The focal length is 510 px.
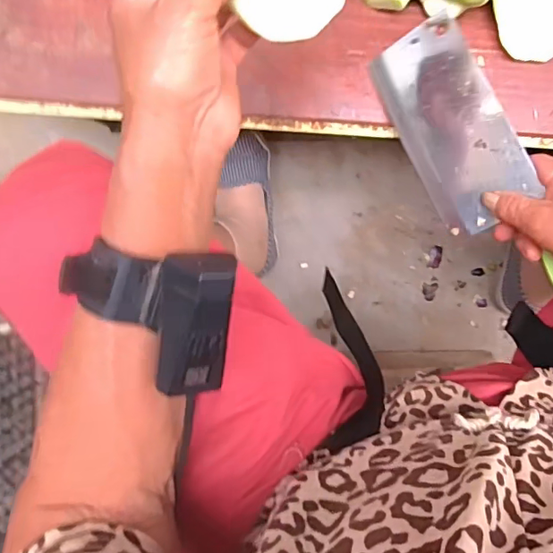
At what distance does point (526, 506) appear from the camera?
9.31 inches

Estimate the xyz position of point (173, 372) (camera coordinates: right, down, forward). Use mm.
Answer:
(-47, 42, 248)

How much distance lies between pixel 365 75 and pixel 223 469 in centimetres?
33.6

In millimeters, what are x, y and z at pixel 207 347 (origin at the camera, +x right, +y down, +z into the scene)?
(-31, 31, 243)

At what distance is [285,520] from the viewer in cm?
26.0

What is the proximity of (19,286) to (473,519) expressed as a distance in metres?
0.278

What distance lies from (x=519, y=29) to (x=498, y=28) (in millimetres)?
17

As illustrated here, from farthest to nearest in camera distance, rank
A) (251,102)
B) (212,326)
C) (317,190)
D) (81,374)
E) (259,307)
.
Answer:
(317,190) → (251,102) → (259,307) → (81,374) → (212,326)

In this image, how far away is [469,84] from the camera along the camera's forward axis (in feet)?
1.257

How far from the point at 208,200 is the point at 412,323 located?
531 mm

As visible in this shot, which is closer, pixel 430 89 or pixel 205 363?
pixel 205 363

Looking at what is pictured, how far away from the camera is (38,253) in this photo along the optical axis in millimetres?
331

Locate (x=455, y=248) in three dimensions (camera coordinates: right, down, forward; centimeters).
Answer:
(26.7, -4.7, 72.4)

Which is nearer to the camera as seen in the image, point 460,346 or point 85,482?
point 85,482

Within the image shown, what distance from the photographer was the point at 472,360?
2.312ft

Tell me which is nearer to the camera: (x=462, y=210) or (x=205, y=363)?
(x=205, y=363)

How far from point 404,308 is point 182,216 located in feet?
1.750

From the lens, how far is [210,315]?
9.20 inches

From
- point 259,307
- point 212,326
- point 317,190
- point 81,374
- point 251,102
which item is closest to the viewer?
point 212,326

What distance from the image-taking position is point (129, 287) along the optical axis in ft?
0.845

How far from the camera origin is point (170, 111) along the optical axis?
0.771 ft

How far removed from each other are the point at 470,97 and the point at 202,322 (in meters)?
0.293

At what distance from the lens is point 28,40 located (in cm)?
44.5
